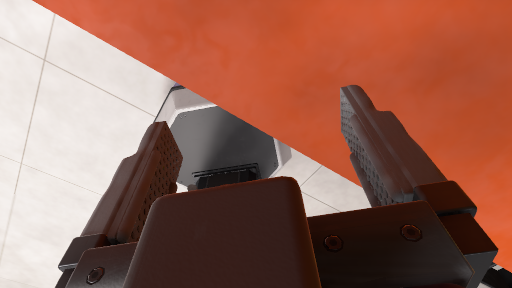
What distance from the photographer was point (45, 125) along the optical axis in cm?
120.5

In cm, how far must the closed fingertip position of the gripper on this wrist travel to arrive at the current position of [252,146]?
79.7

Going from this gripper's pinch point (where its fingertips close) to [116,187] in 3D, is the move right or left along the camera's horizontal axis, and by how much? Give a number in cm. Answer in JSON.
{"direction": "left", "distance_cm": 5.7}

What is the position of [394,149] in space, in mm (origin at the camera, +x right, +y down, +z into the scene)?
(49, 2, 99)

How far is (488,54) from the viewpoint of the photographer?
9.53 inches

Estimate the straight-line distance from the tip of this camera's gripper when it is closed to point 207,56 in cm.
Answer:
11.7

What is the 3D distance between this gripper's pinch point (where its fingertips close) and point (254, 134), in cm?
76.8

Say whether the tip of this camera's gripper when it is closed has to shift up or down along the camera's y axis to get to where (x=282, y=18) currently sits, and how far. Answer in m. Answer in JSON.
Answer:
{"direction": "up", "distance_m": 0.091}

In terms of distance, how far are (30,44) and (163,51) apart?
3.596ft

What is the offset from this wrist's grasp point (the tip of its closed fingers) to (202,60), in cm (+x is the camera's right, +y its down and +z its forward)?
(-4.7, -6.3, 8.9)

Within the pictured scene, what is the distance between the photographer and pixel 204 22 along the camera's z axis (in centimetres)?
22.9

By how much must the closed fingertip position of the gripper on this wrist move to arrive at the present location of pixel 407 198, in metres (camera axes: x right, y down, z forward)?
(0.047, 0.028, -0.072)

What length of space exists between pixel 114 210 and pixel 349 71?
22.1 cm

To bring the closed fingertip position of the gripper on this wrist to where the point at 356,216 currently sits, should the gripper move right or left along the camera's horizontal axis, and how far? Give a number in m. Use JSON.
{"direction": "right", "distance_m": 0.026}

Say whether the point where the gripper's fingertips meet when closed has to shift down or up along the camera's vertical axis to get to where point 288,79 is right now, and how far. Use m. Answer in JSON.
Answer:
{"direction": "up", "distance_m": 0.049}

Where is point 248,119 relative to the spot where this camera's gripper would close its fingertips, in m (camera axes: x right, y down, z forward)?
(-0.007, -0.014, 0.123)

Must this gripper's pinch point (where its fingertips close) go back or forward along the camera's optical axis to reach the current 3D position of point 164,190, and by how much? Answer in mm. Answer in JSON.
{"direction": "back", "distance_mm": 20}

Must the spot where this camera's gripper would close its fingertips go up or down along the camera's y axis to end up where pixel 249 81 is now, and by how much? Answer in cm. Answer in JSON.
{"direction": "up", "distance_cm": 4.7}

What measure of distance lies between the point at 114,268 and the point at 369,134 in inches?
3.82

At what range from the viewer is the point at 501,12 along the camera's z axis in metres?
0.223
